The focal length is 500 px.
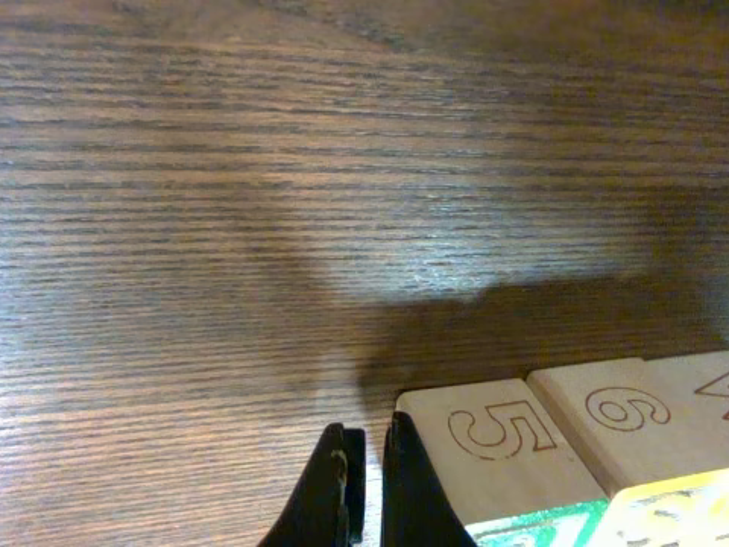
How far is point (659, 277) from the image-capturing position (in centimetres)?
10.6

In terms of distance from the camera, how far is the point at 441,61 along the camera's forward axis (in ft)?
0.23

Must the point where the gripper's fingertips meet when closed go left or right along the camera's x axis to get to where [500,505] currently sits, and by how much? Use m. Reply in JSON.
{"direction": "right", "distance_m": 0.025}

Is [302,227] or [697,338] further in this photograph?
[697,338]

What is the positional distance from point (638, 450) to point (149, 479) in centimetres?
9.7

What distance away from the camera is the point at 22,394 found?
84 mm

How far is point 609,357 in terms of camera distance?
0.380 feet

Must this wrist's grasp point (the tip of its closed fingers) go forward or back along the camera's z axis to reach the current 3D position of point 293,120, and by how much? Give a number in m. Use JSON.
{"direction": "back", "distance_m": 0.024}

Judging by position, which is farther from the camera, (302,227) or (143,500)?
(143,500)

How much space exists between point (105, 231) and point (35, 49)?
0.083 ft

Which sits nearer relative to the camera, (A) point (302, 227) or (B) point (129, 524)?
(A) point (302, 227)

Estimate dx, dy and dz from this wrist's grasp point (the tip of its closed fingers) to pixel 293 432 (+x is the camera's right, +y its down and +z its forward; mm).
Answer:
(-13, 0, 9)

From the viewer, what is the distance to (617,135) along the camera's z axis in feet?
0.28

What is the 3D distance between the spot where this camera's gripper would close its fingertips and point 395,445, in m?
0.02

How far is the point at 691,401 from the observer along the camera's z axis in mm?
105

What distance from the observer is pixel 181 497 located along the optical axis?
10.7 cm

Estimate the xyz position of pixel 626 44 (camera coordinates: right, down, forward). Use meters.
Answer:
(0.041, -0.036, 0.077)

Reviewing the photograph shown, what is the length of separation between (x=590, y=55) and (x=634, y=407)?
70mm

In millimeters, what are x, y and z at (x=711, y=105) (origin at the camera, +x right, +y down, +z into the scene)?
(61, -29, 86)

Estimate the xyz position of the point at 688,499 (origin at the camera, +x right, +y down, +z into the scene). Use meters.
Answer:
(0.062, 0.043, 0.094)

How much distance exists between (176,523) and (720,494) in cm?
11.4

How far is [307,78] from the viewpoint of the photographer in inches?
2.70

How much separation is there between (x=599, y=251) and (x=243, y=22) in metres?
0.08

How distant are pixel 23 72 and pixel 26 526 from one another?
92 mm

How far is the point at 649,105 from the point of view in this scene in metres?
0.08
